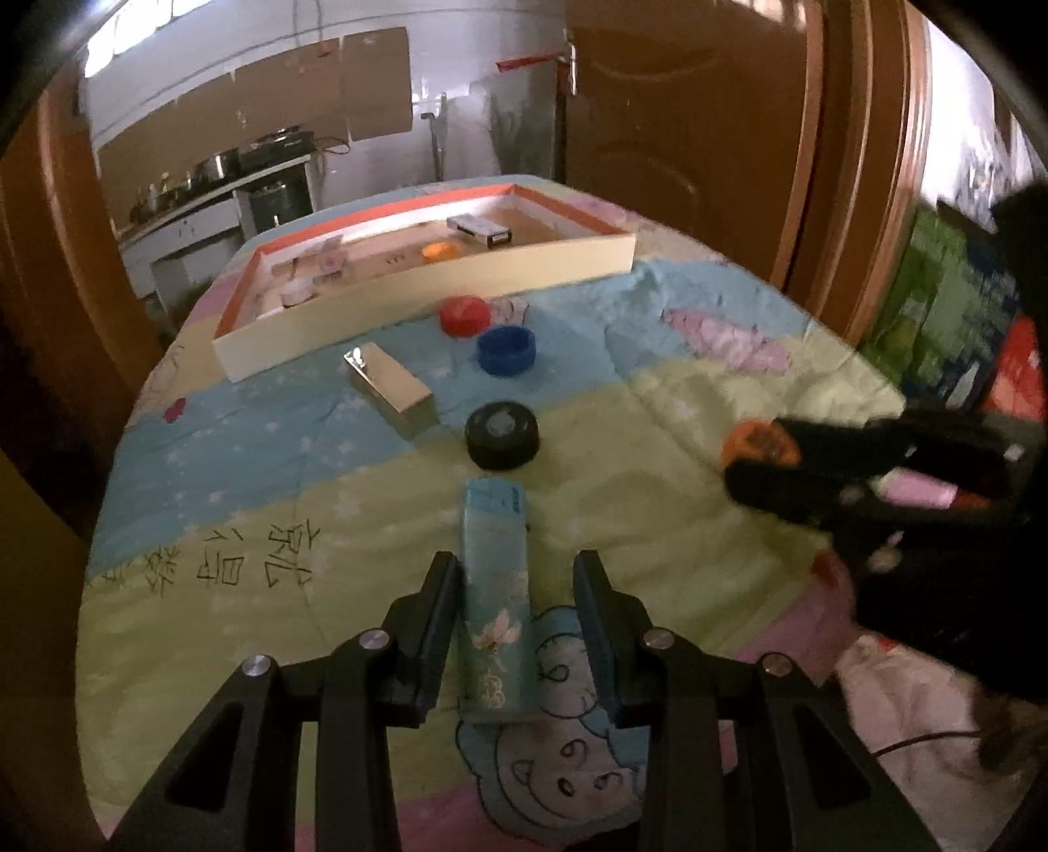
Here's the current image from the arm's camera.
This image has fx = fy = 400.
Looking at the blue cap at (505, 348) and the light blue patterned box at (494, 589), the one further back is the blue cap.
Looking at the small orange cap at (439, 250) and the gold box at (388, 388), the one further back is the small orange cap.
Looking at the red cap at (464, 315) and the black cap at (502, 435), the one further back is the red cap.
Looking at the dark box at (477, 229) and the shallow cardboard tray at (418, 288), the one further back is the dark box.
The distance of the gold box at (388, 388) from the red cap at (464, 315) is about 76 millimeters.
